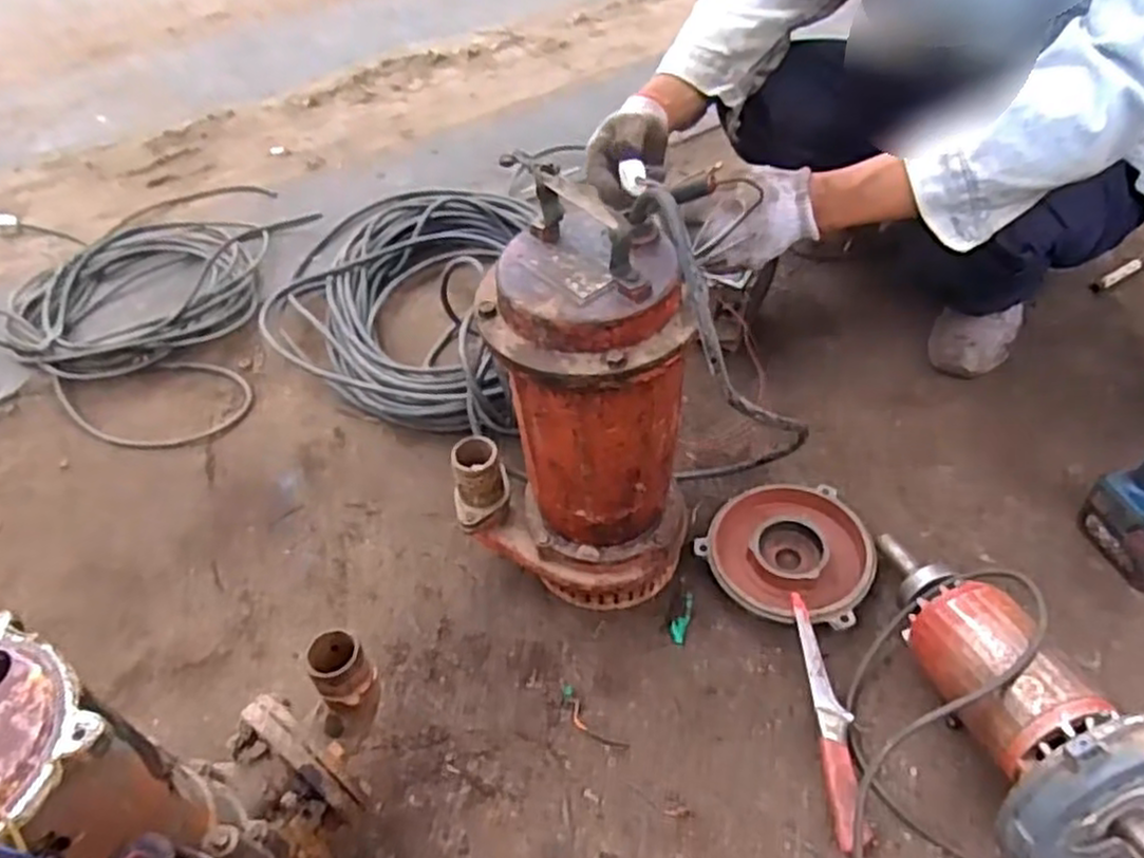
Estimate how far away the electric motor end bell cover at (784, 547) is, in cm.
89.4
